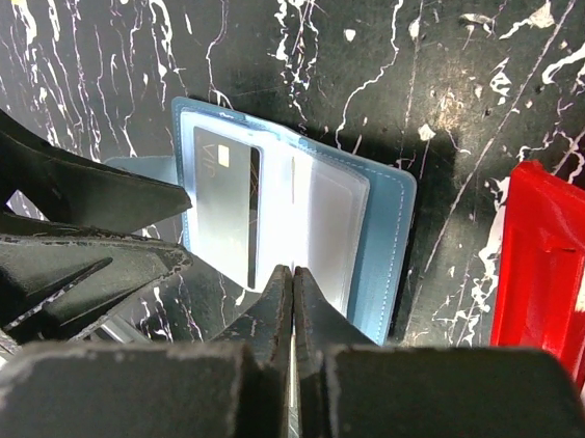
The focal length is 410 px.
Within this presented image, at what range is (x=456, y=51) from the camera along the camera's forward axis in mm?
135

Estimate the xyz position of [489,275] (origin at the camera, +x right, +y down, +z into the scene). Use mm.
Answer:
(76, 22, 153)

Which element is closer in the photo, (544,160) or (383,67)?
(544,160)

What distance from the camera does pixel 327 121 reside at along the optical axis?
0.588ft

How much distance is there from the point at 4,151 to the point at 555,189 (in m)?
0.242

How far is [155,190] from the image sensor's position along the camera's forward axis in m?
0.237

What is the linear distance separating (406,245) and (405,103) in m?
0.059

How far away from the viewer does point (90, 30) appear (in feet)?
0.933

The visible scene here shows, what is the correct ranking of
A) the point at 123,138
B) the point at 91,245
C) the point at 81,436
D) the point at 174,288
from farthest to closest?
the point at 174,288
the point at 123,138
the point at 91,245
the point at 81,436

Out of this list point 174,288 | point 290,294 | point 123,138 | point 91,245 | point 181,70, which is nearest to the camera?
point 290,294

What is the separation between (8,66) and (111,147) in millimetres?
191

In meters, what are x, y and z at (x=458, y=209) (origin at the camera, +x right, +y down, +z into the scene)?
(0.063, -0.004, 0.153)

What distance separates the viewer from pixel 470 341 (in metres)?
0.169

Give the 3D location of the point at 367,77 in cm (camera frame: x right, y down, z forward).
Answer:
(2.9, -5.6, 16.0)

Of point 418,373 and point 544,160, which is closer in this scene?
point 418,373

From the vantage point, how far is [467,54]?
0.133m

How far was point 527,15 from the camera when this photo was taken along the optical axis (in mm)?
119

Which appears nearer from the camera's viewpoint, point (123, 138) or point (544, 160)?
point (544, 160)

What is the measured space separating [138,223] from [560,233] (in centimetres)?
21.8

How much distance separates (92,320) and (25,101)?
33.2 cm

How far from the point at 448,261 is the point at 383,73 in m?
0.078

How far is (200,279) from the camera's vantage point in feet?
0.988

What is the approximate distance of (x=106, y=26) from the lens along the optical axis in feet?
0.886
